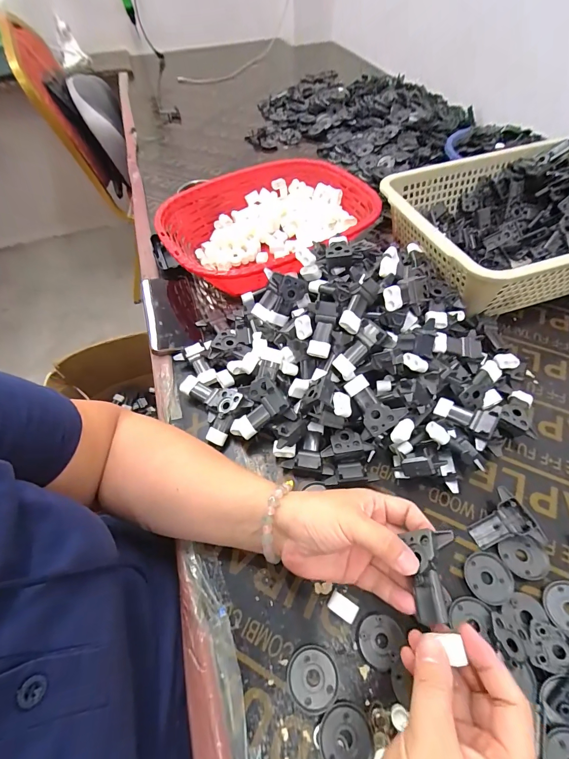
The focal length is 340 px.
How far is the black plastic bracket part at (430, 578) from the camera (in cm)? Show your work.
Endpoints: (423, 529), (443, 626)
True span ≈ 7.4 cm
Span in pixels = √((443 - 423)² + (626 - 529)²) = 99 px
Depth = focal length · true span / span in pixels = 340 · 7.4 / 99 = 25.4 cm
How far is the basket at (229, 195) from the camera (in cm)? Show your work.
Endpoints: (176, 260), (356, 177)
True span ≈ 34.6 cm
Span in pixels = √((356 - 176)² + (260 - 177)²) = 198 px
Depth = focal length · true span / span in pixels = 340 · 34.6 / 198 = 59.4 cm
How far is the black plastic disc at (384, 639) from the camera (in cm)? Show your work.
Endpoints: (382, 614), (382, 672)
True span ≈ 5.2 cm
Span in pixels = 672 - 614 = 58 px
Depth = focal length · true span / span in pixels = 340 · 5.2 / 58 = 30.5 cm
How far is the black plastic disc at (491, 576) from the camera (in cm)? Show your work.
Endpoints: (488, 552), (488, 605)
True span ≈ 5.1 cm
Span in pixels = 605 - 552 = 53 px
Depth = focal length · true span / span in pixels = 340 · 5.1 / 53 = 32.7 cm
